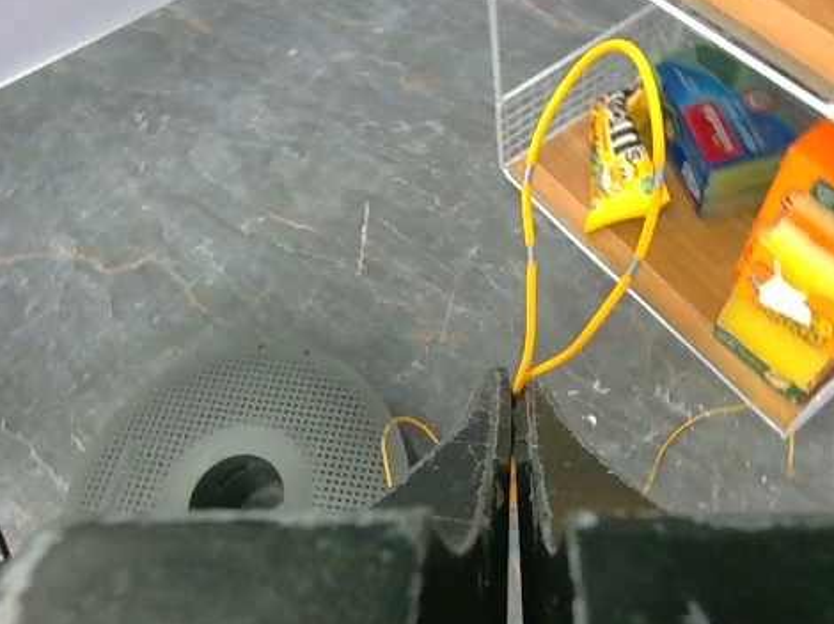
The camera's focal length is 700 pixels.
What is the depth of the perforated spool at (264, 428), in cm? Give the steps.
Physical span ≈ 17.0 cm
Opposite edges: (103, 432), (384, 426)
Span in pixels = √((384 - 103)² + (432 - 426)²) = 281 px
Distance from the camera = focal length · physical span / span in pixels = 700 · 17.0 / 281 = 42.3 cm
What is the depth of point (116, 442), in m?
0.411
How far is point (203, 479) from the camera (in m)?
0.400
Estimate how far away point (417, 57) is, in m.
0.645
